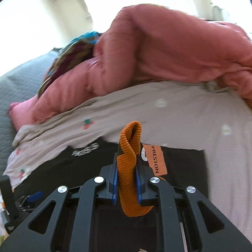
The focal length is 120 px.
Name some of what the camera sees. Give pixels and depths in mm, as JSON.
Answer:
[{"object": "orange ribbed cuff", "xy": [129, 155], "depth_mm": 93}, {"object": "multicoloured cloth", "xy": [69, 56], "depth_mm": 482}]

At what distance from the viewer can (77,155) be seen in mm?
343

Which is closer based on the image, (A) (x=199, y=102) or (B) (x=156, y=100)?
(A) (x=199, y=102)

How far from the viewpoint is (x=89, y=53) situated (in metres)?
0.512

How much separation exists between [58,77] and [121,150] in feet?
2.127

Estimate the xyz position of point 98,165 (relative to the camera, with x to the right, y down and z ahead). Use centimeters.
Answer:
(-7.2, 10.3, 29.1)

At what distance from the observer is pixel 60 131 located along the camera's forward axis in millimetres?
486

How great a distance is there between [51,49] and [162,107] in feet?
6.795

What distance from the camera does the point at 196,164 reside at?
0.678 ft

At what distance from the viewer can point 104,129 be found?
385 mm

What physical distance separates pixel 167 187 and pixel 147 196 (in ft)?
0.047

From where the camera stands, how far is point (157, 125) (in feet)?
1.079

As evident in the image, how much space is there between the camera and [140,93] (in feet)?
1.469

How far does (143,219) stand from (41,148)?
1.773 ft

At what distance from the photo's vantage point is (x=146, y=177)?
0.081 metres

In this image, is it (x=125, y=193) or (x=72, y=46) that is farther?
(x=72, y=46)

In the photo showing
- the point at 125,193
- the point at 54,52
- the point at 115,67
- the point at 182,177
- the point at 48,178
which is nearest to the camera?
the point at 125,193

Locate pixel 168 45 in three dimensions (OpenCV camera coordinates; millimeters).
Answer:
(131, -246, 285)
